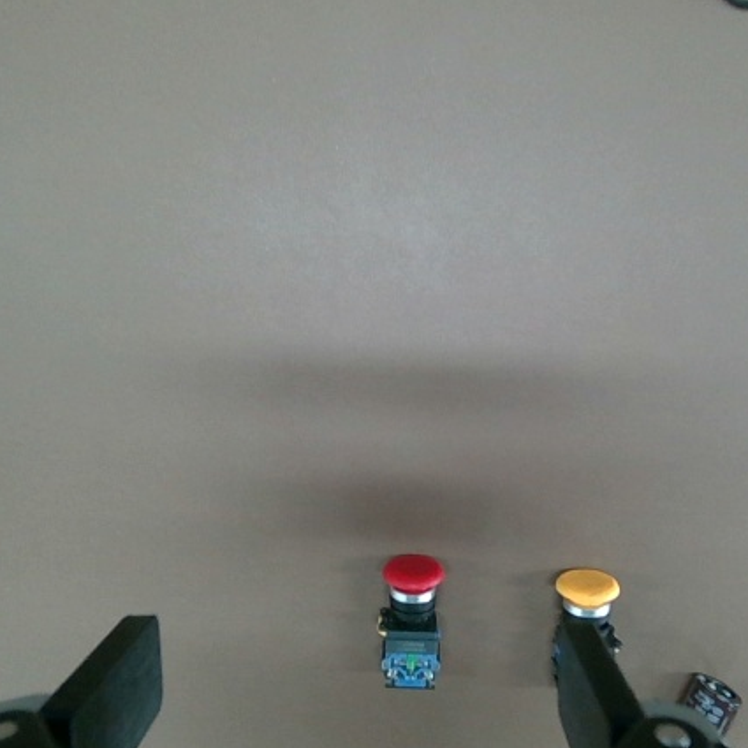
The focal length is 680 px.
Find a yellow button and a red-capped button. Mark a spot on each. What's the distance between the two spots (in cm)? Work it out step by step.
Yellow button: pixel (588, 588), depth ≈ 41.7 cm
Red-capped button: pixel (409, 572), depth ≈ 42.1 cm
Offset across the image ≈ 11.1 cm
Depth offset = 42.1 − 41.7 = 0.4 cm
Total distance = √(offset across the image² + depth offset²) = √(11.1² + 0.4²) = 11.1 cm
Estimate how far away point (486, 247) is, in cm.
41.3
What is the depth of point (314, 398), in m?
0.427
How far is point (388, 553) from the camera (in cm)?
44.1
